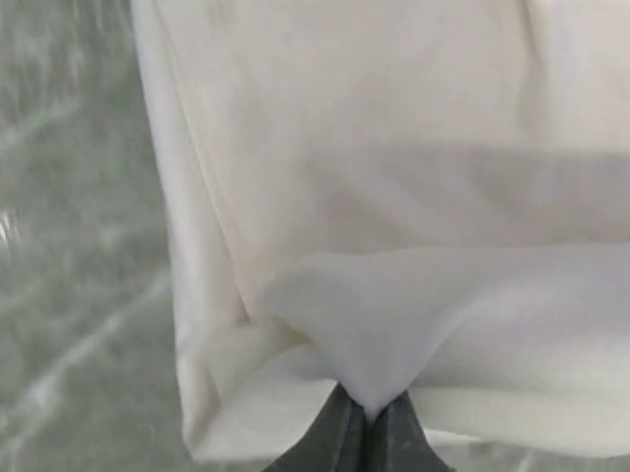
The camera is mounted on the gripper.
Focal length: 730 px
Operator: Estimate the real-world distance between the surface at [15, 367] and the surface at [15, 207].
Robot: Close to 6.0 centimetres.
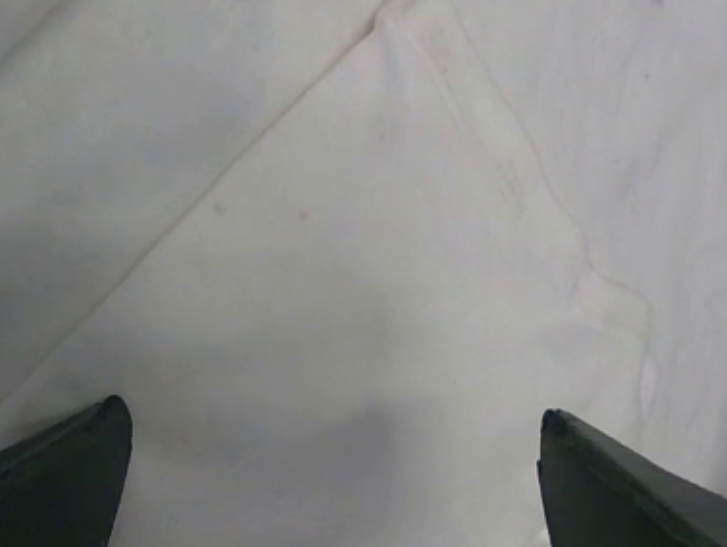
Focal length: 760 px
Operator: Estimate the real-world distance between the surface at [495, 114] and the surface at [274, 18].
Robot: Close to 8.3 centimetres.
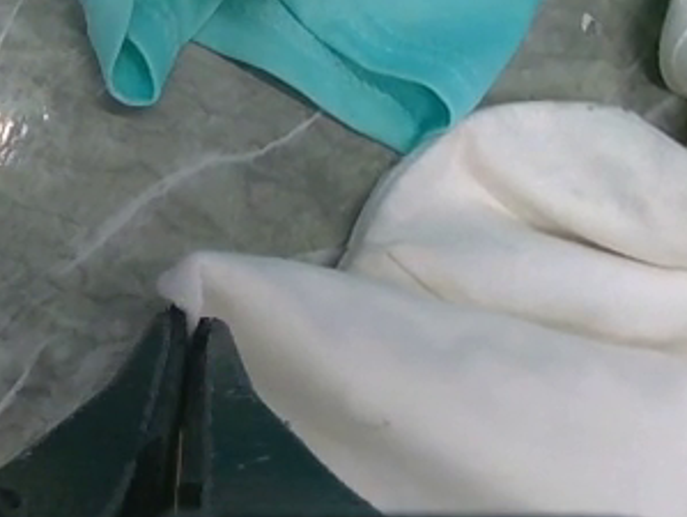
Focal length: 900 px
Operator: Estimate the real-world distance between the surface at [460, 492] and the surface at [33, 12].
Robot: Close to 14.8 centimetres.
